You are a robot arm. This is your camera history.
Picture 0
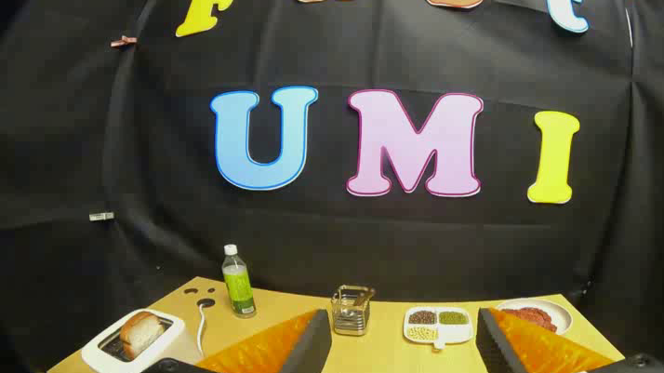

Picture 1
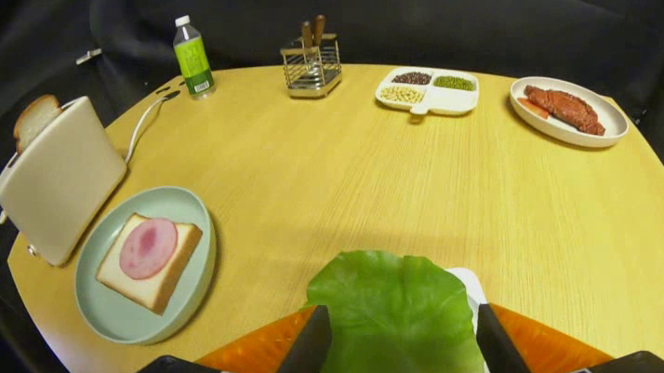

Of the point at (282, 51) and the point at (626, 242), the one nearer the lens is the point at (626, 242).
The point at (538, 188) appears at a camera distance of 0.27 metres.
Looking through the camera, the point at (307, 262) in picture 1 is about 0.26 metres away.
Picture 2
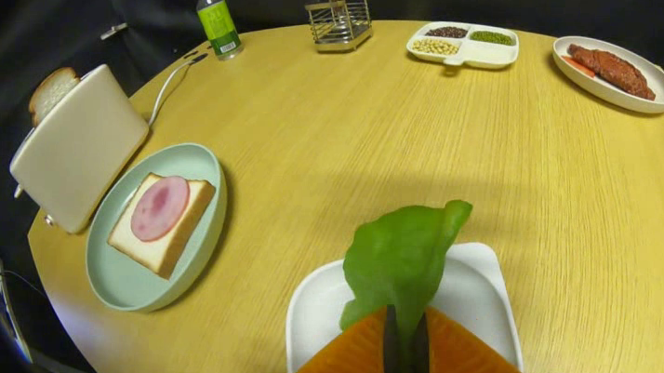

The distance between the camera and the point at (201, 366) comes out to 0.18 metres.
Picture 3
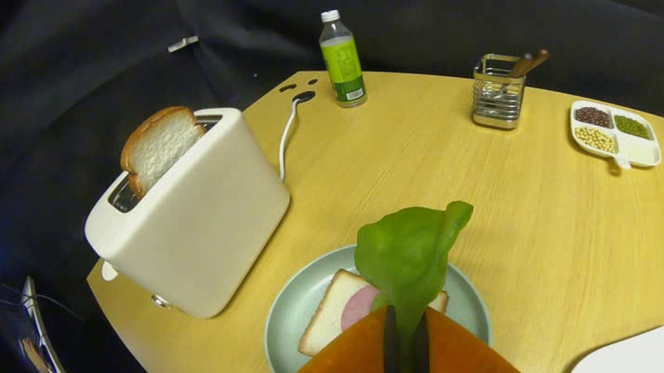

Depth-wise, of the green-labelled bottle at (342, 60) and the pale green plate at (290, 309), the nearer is the pale green plate.
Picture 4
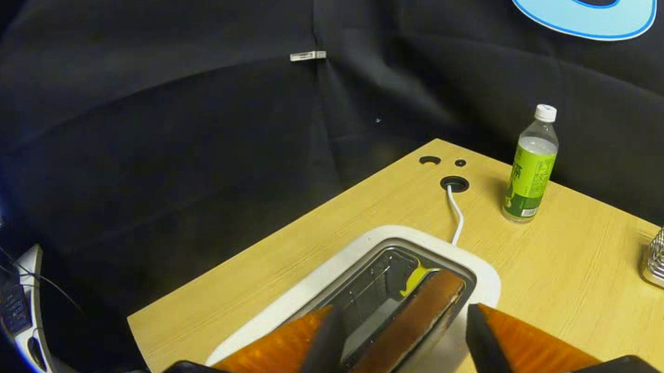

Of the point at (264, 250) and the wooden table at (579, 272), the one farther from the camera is the point at (264, 250).
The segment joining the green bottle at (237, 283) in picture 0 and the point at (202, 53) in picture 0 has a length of 0.80 metres.
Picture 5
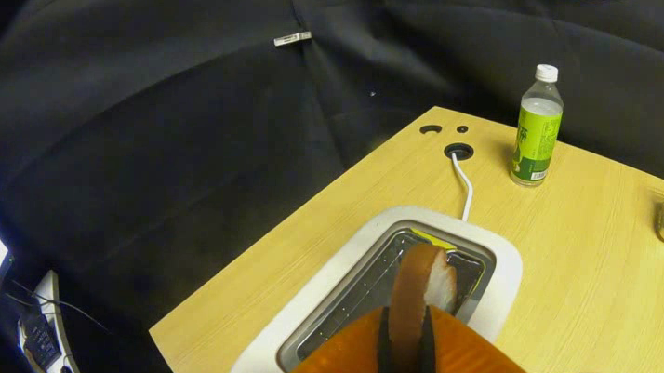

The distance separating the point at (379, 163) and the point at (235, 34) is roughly 0.46 metres.
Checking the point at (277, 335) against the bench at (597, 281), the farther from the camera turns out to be the bench at (597, 281).
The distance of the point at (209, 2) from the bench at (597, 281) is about 0.86 metres.
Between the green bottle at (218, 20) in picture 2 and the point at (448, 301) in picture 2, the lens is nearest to the point at (448, 301) in picture 2.
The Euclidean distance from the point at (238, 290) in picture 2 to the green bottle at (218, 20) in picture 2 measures 0.58 metres.
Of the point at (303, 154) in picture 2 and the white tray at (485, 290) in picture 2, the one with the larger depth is the point at (303, 154) in picture 2.
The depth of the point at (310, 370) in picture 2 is 0.09 metres.
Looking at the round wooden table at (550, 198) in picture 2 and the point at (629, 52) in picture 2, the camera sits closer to the round wooden table at (550, 198) in picture 2.
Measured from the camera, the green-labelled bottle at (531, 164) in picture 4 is 0.36 metres away.
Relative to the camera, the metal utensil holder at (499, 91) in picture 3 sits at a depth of 0.38 metres.
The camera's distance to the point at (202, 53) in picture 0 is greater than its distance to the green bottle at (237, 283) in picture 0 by 0.19 metres.
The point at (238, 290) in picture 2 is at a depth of 0.22 metres.
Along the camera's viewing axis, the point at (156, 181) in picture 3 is 0.24 metres out.
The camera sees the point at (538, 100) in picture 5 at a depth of 0.31 metres.
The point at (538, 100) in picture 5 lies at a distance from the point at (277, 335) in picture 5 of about 0.41 metres.
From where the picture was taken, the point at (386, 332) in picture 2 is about 0.12 metres away.
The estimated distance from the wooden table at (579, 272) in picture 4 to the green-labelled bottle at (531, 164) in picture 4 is 0.20 metres.
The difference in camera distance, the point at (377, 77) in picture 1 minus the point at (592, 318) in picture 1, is 0.40 metres.
